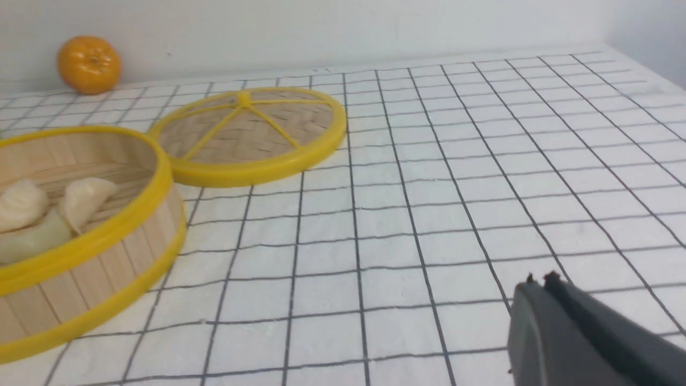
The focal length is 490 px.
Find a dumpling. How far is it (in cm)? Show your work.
Pixel: (89, 191)
Opposite edges: (65, 219), (100, 178)
Apparent size = √((100 - 65)² + (219 - 178)²) = 54 px
Physical size ≈ 4.5 cm
Distance = focal length · physical size / apparent size = 490 · 4.5 / 54 = 40.8 cm
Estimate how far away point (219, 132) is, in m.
0.51
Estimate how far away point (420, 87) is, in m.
0.65
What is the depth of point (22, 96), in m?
0.73
